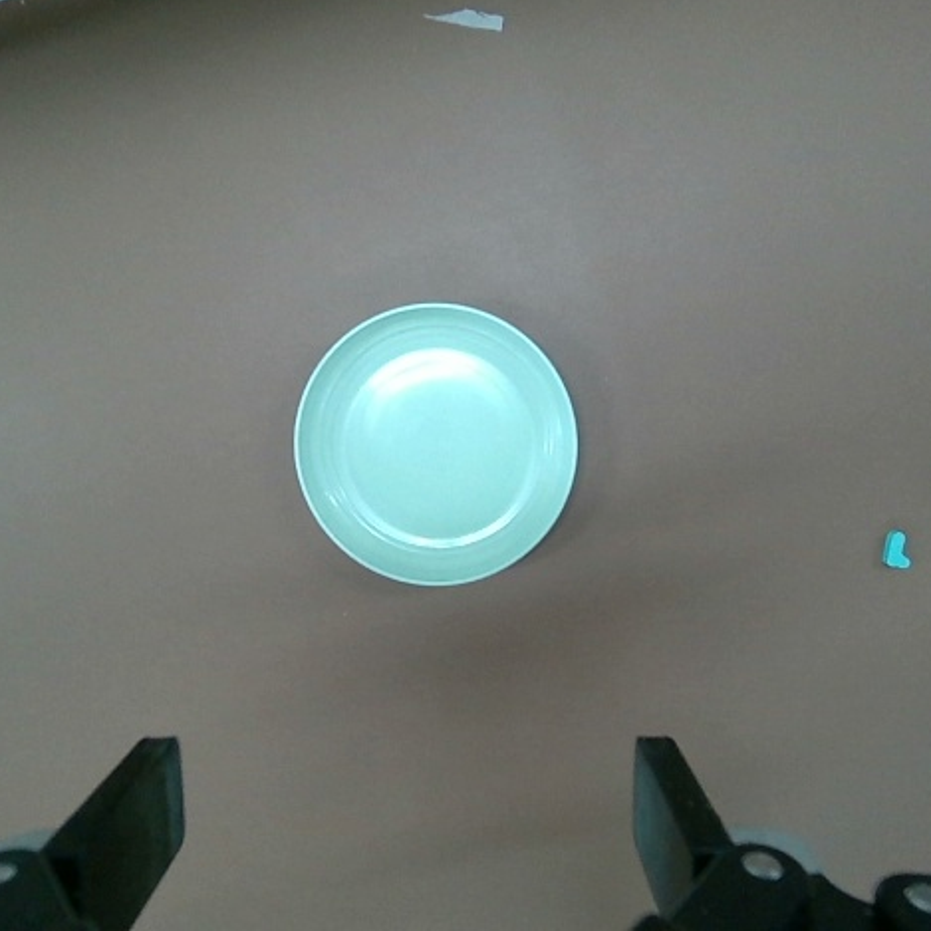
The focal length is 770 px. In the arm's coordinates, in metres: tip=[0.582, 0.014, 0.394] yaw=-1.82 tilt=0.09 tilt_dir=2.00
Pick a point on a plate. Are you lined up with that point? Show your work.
Plate: pixel (437, 419)
Going straight down, the gripper lands at: (483, 470)
Gap right in the image ≈ -0.033 m
Gap up in the image ≈ 0.037 m
Image right, in the arm's axes = (cos(yaw), sin(yaw)) = (cos(-1.82), sin(-1.82)) = (-0.247, -0.969)
Image up, in the arm's axes = (-sin(yaw), cos(yaw)) = (0.969, -0.247)
Move = gap right × image right + gap up × image up = -0.033 × (-0.247, -0.969) + 0.037 × (0.969, -0.247) = (0.044, 0.023) m
Target = tip + move = (0.582, 0.014) + (0.044, 0.023) = (0.626, 0.037) m
Length of the move = √(0.044² + 0.023²) = 0.050 m
Lined up (within 0.02 m)? 0.050 ≥ 0.02, so no
